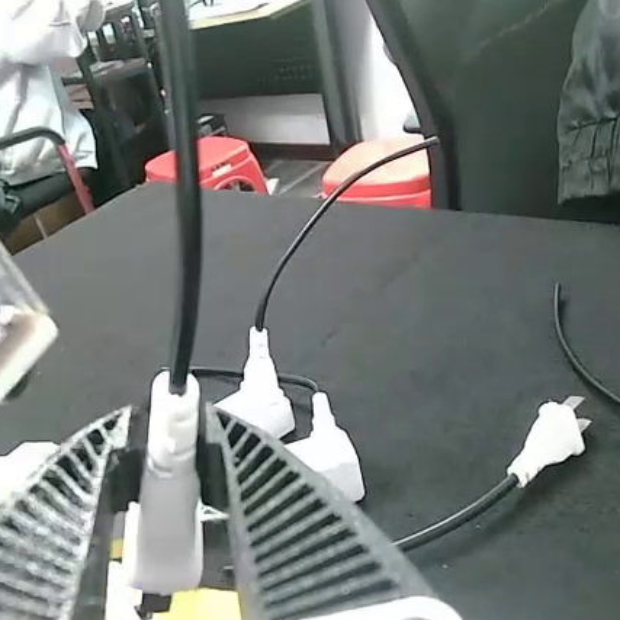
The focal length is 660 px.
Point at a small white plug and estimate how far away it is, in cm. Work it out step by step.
Location: (553, 439)
Opposite edges: (536, 419), (561, 462)
Size in the image = sqrt((561 - 536)**2 + (462 - 419)**2) = 50 px
Real size ~ 2.0 cm
Distance = focal length * real size / size in the image = 660 * 2.0 / 50 = 26.4 cm
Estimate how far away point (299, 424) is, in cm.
35.3
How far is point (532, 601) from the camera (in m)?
0.239
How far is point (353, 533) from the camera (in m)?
0.095
